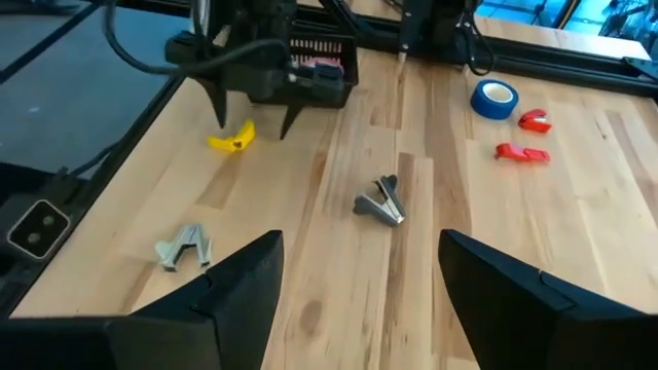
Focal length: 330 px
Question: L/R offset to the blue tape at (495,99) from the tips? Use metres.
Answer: It comes to 0.215m to the right.

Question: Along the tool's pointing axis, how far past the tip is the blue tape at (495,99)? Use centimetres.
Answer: 38.9cm.

